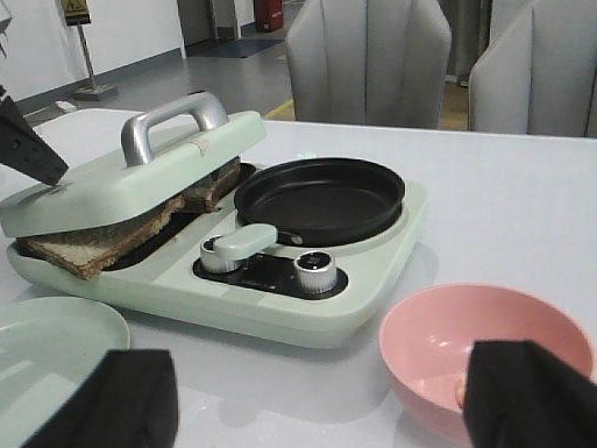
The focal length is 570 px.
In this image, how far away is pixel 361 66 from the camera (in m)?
1.79

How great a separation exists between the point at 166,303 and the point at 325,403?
0.15 m

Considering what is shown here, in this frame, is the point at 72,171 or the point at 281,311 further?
the point at 72,171

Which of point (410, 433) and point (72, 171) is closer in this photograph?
point (410, 433)

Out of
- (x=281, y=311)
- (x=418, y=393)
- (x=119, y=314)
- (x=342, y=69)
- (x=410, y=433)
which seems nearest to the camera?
(x=418, y=393)

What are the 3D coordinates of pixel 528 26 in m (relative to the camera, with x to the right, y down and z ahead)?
(0.484, -0.416, 1.211)

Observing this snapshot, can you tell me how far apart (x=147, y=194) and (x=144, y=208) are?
12 millimetres

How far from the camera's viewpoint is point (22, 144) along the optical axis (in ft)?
1.48

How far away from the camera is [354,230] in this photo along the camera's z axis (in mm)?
483

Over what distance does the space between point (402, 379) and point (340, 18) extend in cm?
158.1

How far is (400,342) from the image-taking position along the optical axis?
398 millimetres

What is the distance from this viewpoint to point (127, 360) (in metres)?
0.10

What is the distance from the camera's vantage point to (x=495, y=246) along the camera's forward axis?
22.88 inches

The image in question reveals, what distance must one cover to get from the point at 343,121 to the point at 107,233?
1422 mm

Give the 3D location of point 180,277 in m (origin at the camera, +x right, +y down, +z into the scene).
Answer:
(-0.095, 0.043, 0.464)

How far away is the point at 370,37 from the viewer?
1.76 meters

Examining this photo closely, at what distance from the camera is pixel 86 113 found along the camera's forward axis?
114.6 centimetres

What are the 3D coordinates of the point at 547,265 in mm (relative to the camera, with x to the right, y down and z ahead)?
(237, 40, 545)

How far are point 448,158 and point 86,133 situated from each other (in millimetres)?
630

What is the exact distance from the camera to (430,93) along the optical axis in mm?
1680

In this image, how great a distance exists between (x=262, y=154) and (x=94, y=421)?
0.80 m

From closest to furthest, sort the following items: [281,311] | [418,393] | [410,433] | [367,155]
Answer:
[418,393] < [410,433] < [281,311] < [367,155]

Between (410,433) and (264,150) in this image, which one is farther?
(264,150)
